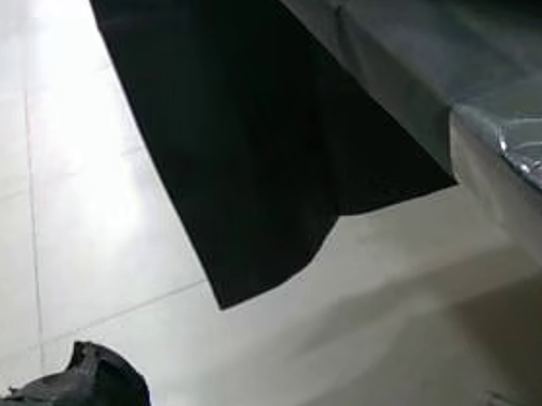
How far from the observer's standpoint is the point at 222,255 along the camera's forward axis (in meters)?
0.910

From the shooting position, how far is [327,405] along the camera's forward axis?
3.266 ft

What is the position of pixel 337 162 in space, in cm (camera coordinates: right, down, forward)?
(7.5, -4.3, 87.9)

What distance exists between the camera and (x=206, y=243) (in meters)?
0.903

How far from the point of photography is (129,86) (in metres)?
0.797

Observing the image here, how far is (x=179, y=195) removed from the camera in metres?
0.866

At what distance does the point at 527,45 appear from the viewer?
0.543 ft

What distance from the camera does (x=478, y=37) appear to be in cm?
17.5

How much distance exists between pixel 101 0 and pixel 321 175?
294mm

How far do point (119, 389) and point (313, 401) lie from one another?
94.4 centimetres

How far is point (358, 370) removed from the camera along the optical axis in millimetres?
1033

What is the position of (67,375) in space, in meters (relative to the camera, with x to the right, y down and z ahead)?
(-0.023, 0.020, 0.091)

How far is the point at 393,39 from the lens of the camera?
0.188m

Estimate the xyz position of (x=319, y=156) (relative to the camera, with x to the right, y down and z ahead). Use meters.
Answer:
(0.056, -0.049, 0.880)
